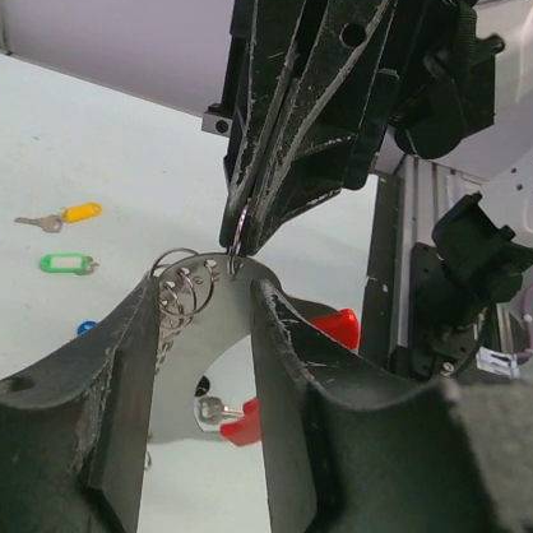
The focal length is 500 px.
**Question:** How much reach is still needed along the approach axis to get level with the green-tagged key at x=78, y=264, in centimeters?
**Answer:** 22.6 cm

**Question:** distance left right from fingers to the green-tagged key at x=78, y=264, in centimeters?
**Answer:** left: 13.4 cm

